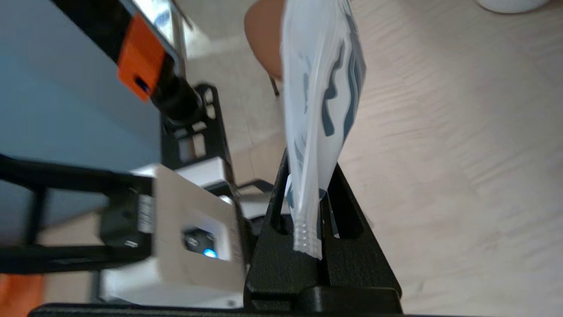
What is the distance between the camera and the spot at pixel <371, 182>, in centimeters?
32.0 cm
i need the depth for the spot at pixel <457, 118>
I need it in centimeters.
32.1 cm
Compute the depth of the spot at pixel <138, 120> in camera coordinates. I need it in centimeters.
106.4 cm
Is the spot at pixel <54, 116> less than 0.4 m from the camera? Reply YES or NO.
NO
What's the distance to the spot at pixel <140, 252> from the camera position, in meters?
0.275 m
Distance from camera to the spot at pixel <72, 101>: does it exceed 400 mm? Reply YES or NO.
YES
